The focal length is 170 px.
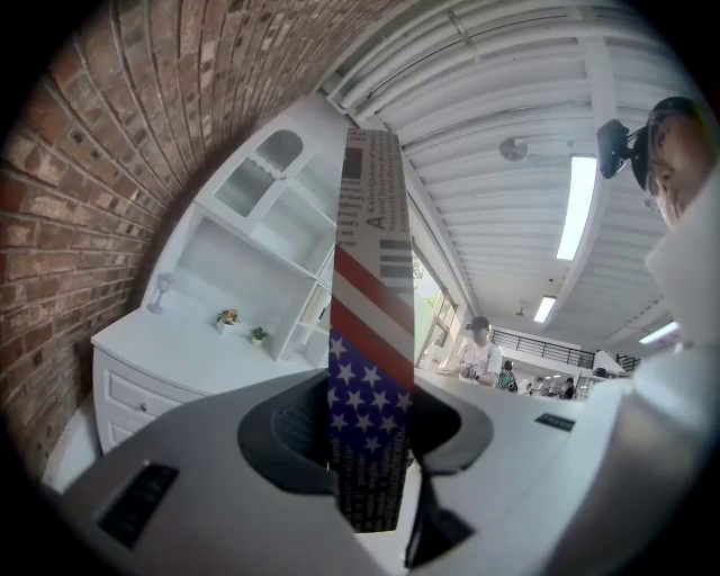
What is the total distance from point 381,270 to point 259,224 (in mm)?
1044

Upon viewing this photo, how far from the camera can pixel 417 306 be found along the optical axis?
290.8 cm

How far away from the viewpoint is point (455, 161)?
4.367 feet

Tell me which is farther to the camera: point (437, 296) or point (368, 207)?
point (437, 296)

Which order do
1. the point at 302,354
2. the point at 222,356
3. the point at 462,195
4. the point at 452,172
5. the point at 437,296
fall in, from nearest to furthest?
the point at 222,356 → the point at 302,354 → the point at 452,172 → the point at 462,195 → the point at 437,296

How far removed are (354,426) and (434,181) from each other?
2.228 m

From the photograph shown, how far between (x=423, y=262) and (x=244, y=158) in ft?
9.081

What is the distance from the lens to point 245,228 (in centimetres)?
63.6

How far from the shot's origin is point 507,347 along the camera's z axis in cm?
364.3

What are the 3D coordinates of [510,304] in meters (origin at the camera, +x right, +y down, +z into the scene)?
(3.475, 0.395, 3.216)

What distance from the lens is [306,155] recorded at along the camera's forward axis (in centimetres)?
73.4

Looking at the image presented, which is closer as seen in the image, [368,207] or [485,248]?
[368,207]

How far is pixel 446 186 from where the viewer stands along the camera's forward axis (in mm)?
1661

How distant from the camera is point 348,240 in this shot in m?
0.100

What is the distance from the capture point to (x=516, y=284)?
2.515m

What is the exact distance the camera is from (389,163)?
0.113 metres

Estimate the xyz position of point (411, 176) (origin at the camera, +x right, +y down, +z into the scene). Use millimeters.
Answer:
(539, -1208, 1608)

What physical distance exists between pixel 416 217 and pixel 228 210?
1939 millimetres

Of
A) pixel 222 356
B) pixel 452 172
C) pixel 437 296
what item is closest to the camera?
pixel 222 356

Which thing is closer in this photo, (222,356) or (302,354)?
(222,356)

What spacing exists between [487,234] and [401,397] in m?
2.681

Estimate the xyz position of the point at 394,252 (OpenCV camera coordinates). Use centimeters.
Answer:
(2.0, -2.1, 9.9)

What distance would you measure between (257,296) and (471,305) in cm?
447.2
